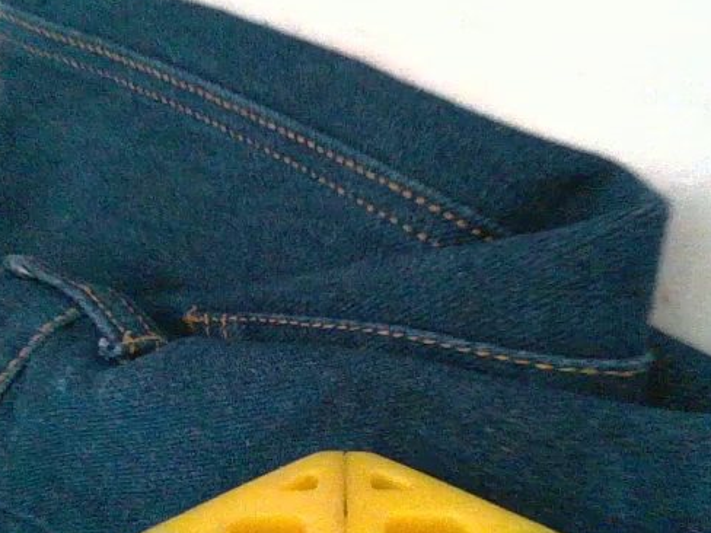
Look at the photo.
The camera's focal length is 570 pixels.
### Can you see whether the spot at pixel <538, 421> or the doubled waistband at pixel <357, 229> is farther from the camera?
the doubled waistband at pixel <357, 229>

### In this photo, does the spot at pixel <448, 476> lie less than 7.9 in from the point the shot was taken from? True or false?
true

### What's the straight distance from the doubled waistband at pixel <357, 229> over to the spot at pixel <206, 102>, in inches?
2.2 in

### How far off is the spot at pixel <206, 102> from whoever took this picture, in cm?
14.8 cm

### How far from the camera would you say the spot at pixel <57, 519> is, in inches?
4.9 in

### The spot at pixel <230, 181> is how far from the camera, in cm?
14.6 cm

